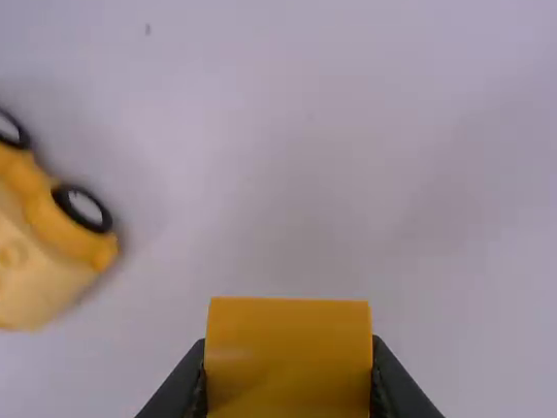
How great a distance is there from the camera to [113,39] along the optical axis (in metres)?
0.175

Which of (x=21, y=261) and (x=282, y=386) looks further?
(x=21, y=261)

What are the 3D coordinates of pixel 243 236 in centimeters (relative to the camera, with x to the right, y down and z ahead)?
(-1.6, 1.3, 18.6)

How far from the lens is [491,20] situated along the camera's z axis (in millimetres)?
176

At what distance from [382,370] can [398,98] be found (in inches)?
5.38

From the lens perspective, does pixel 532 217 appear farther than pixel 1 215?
Yes

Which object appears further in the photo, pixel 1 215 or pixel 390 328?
pixel 390 328

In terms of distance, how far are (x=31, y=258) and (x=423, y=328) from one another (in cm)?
17.0

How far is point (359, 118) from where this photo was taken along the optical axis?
180mm

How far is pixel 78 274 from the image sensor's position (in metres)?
0.157

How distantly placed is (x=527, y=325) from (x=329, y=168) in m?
0.124

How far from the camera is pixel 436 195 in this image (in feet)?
0.606

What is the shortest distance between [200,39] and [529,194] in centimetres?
16.5

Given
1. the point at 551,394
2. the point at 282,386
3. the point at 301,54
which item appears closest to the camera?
the point at 282,386

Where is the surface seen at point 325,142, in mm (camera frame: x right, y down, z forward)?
(21, -30, 181)

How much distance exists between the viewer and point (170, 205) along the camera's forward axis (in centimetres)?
18.4

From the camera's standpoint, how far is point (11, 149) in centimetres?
16.1

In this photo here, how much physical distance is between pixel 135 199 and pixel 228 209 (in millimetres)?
42

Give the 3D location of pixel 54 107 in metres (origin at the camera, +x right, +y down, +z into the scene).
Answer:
(-0.098, -0.044, 0.178)

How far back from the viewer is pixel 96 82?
17.7 cm

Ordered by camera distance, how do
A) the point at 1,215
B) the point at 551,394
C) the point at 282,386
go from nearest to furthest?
1. the point at 282,386
2. the point at 1,215
3. the point at 551,394

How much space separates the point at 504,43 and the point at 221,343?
7.11 inches

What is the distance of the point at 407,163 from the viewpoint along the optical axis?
0.183 meters
